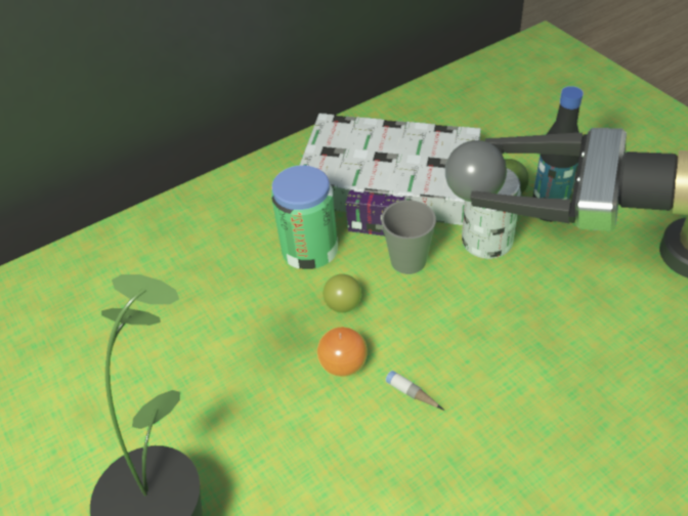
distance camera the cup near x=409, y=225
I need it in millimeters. 1152 millimetres.
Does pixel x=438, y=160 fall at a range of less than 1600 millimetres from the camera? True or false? True.
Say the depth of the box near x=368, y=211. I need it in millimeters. 1170 millimetres.
